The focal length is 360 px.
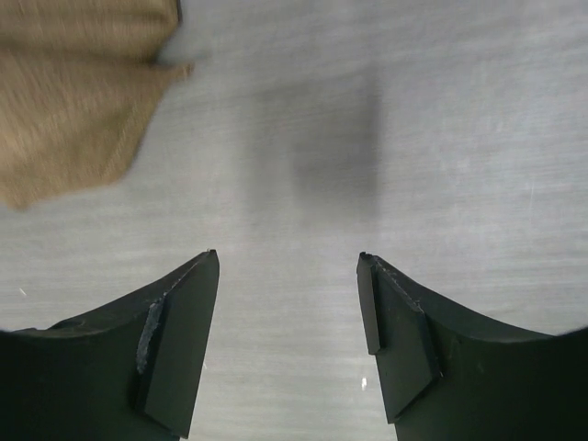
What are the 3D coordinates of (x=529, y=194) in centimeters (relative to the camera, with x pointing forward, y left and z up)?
(16.8, -11.0, 1.2)

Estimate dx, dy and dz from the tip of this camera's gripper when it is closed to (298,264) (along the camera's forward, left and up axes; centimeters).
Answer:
(5.7, -0.4, -0.7)

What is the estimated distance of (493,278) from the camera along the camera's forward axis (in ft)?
0.616

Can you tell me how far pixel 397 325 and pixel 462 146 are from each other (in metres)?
0.103

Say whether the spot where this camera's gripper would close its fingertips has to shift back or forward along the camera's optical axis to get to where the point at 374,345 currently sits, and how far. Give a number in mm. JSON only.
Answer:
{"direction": "back", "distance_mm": 18}

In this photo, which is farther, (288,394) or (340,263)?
(288,394)

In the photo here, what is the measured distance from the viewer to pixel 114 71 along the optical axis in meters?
0.181

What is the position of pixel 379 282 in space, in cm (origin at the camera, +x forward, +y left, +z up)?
(12.3, -2.9, -2.1)

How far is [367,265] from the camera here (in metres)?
0.144

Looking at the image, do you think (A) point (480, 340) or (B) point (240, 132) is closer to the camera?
(A) point (480, 340)

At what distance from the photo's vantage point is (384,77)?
160 millimetres

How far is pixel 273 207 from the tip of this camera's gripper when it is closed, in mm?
53

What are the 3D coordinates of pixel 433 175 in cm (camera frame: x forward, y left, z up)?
(17.3, -6.6, 2.2)

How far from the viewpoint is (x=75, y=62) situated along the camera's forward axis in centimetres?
18.3

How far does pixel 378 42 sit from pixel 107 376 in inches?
6.14

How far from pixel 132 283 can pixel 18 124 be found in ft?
0.368

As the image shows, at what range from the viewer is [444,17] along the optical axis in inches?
5.81

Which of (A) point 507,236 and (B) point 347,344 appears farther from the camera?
(B) point 347,344

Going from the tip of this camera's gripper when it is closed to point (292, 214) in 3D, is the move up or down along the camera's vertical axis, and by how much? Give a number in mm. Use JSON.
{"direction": "up", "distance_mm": 21}

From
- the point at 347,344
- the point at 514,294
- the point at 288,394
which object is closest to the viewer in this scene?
the point at 514,294

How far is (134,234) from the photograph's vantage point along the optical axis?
220 mm

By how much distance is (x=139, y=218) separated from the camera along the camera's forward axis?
21.5 centimetres

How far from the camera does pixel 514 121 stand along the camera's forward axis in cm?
15.8

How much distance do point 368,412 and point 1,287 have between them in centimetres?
27.9

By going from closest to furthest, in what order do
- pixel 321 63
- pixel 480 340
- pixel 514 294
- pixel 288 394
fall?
pixel 480 340
pixel 321 63
pixel 514 294
pixel 288 394

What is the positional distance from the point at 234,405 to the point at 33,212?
192 millimetres

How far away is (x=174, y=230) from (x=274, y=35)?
121 millimetres
